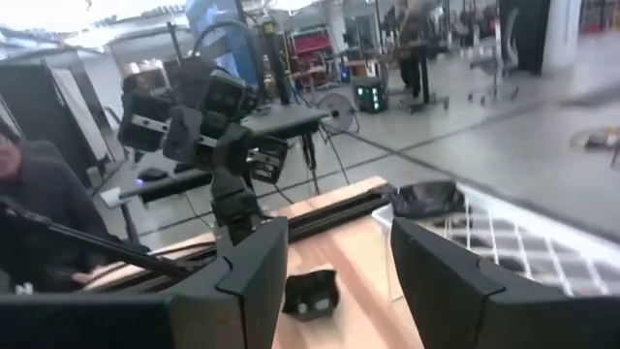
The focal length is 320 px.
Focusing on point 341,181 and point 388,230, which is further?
point 341,181

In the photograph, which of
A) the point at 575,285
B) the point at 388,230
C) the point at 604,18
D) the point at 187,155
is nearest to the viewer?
the point at 575,285

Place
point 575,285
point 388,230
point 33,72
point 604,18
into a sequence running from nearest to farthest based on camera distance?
1. point 575,285
2. point 388,230
3. point 33,72
4. point 604,18

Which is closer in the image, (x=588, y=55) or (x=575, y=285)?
(x=575, y=285)

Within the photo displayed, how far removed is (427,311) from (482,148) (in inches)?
127.79

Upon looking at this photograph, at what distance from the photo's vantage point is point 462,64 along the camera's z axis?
15.719 feet

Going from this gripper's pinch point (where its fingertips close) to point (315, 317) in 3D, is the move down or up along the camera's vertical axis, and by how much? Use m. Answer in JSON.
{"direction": "down", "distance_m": 0.192}

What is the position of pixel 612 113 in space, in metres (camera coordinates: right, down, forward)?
(2.909, -0.596, 2.986)

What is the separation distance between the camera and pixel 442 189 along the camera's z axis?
15.98 inches

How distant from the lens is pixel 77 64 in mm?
3763

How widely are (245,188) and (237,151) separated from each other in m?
0.247

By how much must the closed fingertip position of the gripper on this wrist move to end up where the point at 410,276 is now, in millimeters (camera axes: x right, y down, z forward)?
(19, 11, -18)

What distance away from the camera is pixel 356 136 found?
396.7 centimetres

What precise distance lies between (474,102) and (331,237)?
438.8 centimetres

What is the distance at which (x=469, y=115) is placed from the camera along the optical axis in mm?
3810

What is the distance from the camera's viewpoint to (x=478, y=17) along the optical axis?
14.937ft

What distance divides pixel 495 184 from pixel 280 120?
1.825 metres

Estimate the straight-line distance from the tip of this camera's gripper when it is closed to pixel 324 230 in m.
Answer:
0.595

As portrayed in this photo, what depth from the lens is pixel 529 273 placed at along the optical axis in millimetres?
290

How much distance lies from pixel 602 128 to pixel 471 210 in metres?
3.430

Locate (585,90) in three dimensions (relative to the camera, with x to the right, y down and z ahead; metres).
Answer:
(3.233, -0.999, 3.637)

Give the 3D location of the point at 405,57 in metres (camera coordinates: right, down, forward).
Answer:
(1.375, -1.687, 4.461)

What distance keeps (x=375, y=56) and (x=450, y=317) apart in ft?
16.592

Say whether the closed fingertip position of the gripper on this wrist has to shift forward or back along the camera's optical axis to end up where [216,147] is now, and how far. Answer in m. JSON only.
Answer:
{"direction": "forward", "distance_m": 0.255}

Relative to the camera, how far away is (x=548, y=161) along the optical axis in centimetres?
245.4

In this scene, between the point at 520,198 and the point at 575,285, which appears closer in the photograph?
the point at 575,285

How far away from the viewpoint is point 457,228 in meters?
0.378
